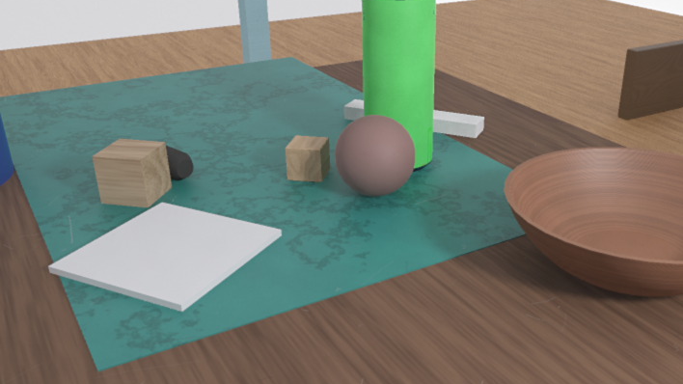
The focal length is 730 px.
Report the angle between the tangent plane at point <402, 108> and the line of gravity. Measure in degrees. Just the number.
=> 0
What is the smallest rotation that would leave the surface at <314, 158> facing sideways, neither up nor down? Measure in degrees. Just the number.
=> 0
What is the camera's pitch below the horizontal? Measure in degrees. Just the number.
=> 24
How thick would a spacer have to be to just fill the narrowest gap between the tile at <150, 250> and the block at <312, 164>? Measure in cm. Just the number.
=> 7.6
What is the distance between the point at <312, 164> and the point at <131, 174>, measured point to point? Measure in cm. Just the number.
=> 12.4
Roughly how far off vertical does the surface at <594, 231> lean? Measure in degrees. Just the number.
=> 85
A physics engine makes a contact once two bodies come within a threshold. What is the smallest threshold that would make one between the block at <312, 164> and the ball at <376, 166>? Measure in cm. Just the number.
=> 1.6
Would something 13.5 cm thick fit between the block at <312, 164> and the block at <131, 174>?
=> No.
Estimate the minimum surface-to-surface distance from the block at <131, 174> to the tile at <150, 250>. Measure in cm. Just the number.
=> 0.9
